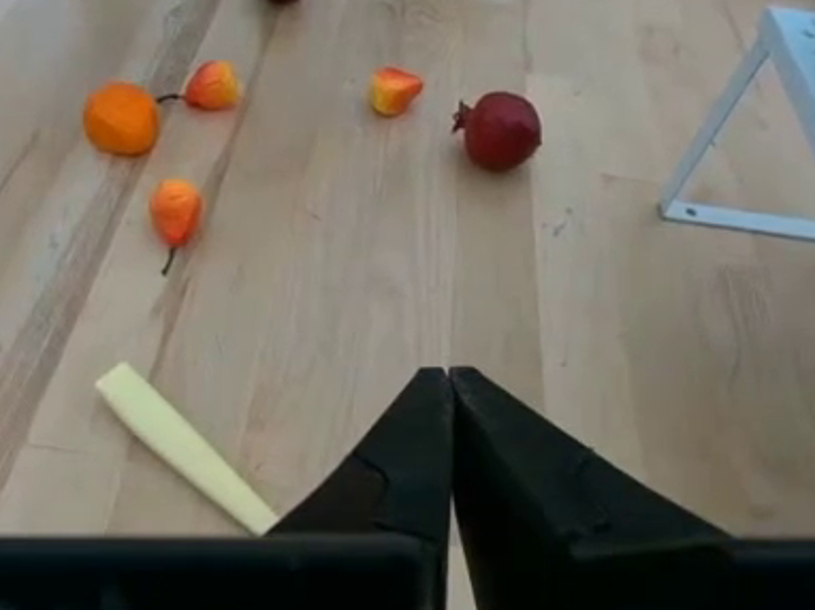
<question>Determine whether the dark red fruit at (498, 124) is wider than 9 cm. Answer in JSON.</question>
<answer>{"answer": false}</answer>
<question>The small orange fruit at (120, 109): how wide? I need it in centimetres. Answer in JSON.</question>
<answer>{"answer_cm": 4.1}</answer>
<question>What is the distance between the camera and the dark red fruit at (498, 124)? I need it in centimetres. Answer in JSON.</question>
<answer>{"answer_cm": 41.7}</answer>
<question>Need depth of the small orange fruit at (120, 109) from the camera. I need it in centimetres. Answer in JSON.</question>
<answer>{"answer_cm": 40.0}</answer>
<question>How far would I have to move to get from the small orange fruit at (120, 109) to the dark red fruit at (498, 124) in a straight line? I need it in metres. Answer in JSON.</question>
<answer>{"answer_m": 0.223}</answer>
